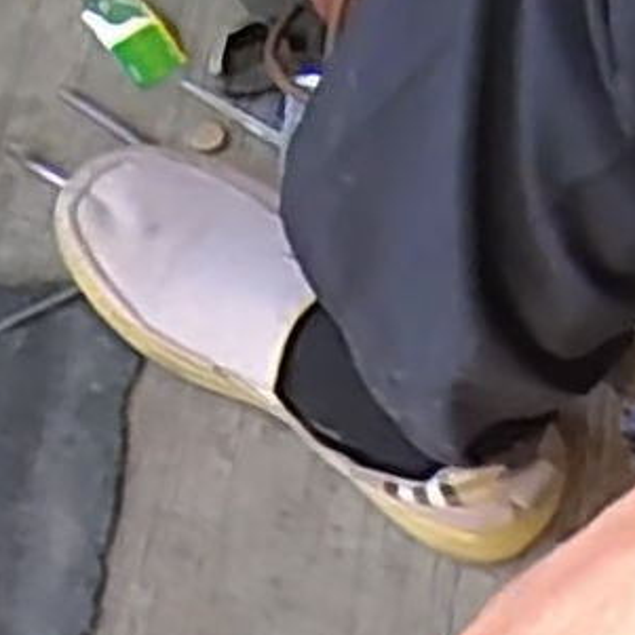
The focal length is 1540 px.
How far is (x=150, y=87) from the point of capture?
2.549 ft

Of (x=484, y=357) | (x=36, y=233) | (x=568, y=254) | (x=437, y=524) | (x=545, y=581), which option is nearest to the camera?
(x=545, y=581)

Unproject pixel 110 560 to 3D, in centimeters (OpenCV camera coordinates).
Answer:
(-9.4, 11.0, 70.1)

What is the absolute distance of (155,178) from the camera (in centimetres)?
69.3

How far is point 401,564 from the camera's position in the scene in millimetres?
703

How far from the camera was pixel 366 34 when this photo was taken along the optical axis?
1.793ft

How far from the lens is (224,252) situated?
66.8cm

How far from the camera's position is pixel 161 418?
2.377 feet

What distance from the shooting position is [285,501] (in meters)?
0.715

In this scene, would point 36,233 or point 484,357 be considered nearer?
point 484,357

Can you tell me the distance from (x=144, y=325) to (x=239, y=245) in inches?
2.29

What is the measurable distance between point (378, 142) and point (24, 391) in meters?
0.251

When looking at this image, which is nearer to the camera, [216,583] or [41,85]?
[216,583]

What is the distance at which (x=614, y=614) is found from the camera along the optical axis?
0.295m

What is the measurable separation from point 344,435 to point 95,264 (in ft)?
0.448

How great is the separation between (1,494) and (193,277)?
0.138 metres

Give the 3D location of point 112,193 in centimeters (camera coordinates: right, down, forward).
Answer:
(-9.2, -5.6, 69.2)

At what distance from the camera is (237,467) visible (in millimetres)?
719

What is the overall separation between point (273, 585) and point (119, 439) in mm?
97

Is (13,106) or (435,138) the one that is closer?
(435,138)

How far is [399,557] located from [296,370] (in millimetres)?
111

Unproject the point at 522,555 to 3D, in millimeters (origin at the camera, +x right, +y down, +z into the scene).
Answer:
(88, 103, 689)

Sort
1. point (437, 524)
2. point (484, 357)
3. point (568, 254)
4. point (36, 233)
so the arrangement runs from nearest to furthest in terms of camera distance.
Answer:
1. point (568, 254)
2. point (484, 357)
3. point (437, 524)
4. point (36, 233)
